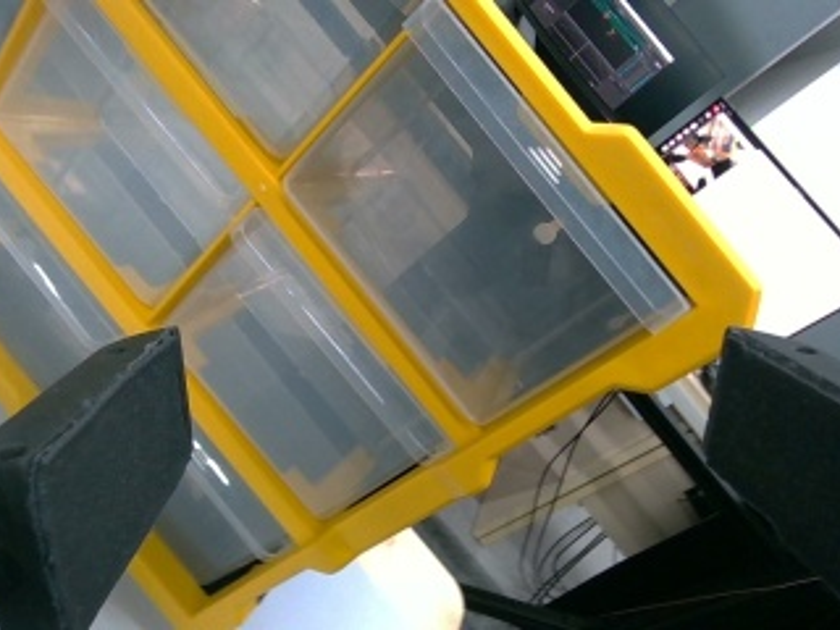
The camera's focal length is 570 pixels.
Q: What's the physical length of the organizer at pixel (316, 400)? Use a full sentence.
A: In real life, the organizer at pixel (316, 400) is about 11.1 cm long.
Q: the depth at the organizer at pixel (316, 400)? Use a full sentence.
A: The estimated depth of the organizer at pixel (316, 400) from the camera is 23.5 cm.
